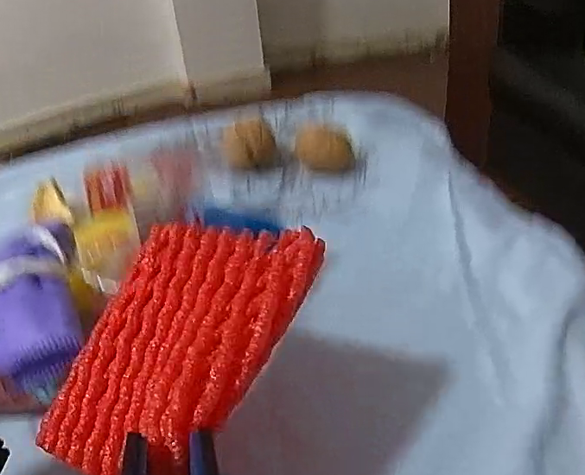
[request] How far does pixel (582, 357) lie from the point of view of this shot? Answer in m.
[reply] 0.207 metres
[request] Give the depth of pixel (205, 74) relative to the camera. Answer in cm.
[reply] 173.1 centimetres
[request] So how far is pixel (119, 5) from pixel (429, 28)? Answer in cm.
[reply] 136.6 centimetres
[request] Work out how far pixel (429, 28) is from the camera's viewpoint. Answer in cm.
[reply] 224.7 centimetres
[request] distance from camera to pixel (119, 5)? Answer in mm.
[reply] 1581 millimetres
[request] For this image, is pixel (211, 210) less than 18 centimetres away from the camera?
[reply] No
